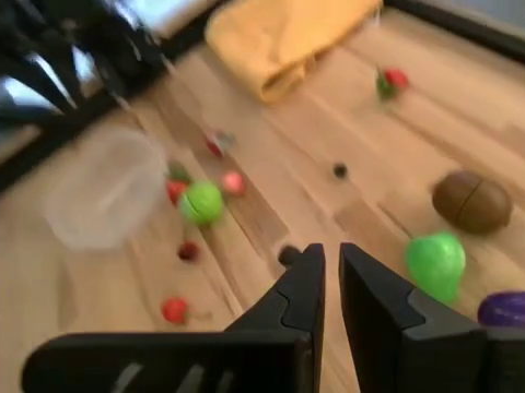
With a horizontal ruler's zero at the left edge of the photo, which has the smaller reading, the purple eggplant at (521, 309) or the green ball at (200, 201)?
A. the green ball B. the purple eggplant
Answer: A.
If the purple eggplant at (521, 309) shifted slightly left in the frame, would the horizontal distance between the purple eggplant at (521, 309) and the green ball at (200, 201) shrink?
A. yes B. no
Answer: A.
